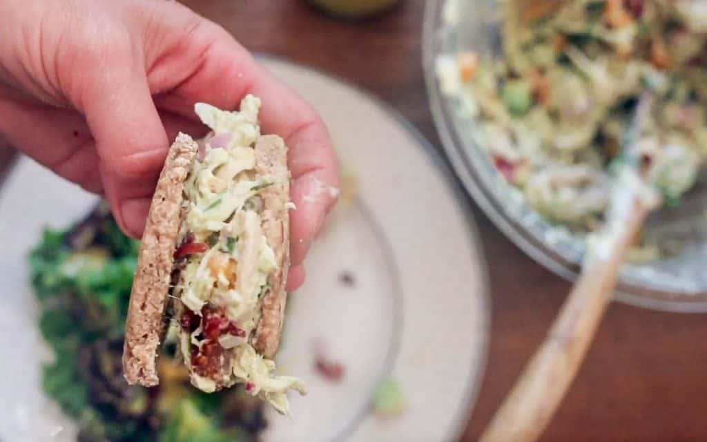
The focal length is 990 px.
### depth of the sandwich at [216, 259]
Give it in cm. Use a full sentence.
The camera is separated from the sandwich at [216, 259] by 30.9 centimetres.

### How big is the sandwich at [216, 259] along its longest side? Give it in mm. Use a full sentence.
The maximum extent of the sandwich at [216, 259] is roughly 93 millimetres.

